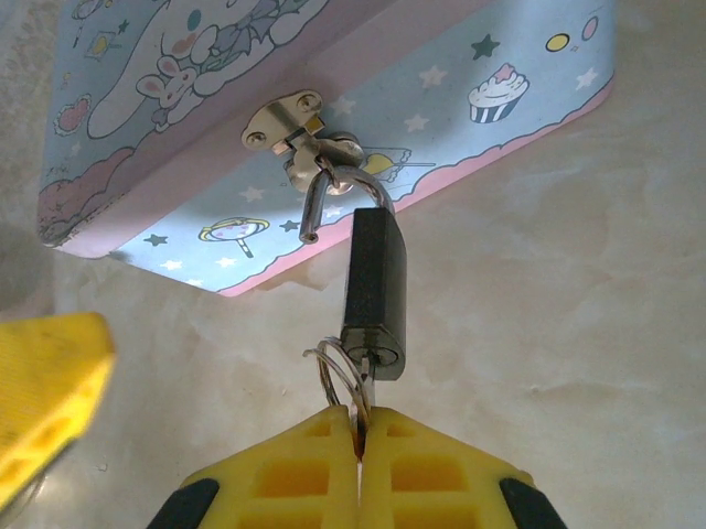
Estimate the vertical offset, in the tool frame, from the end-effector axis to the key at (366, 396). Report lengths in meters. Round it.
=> 0.01 meters up.
